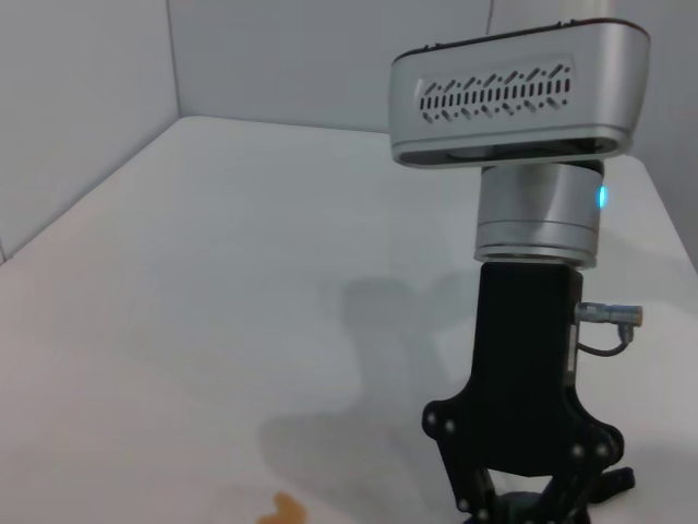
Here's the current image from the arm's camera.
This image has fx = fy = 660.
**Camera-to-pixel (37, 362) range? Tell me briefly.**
0.475 m.

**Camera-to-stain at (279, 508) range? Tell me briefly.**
0.378 m.

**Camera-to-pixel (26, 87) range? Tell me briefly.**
0.592 m.

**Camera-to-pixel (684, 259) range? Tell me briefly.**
0.639 m.

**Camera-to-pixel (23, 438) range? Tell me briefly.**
0.415 m.

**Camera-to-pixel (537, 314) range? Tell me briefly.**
0.297 m.

